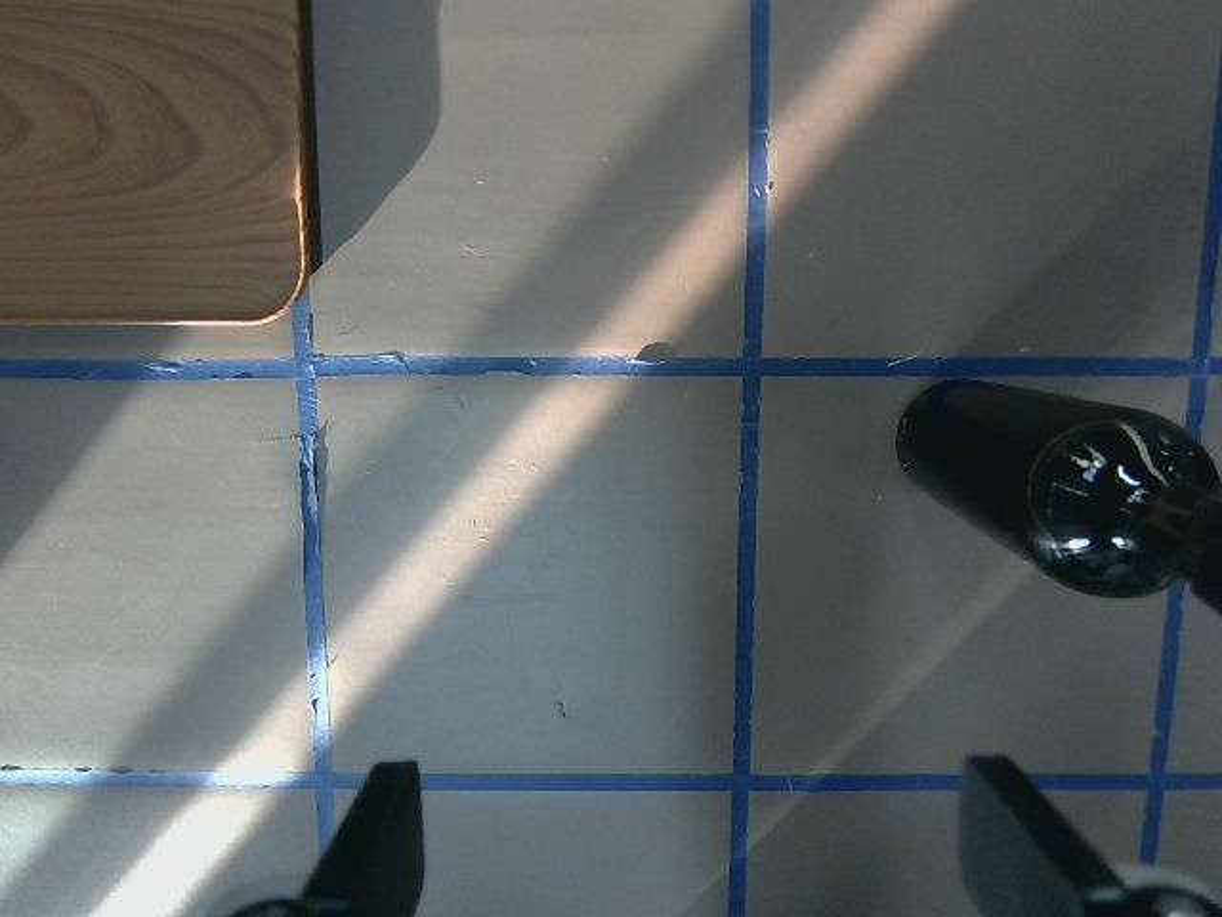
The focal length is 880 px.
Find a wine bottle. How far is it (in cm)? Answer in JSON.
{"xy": [1100, 491], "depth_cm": 30.7}
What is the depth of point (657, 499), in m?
0.485
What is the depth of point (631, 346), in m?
0.473
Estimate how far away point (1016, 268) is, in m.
0.466
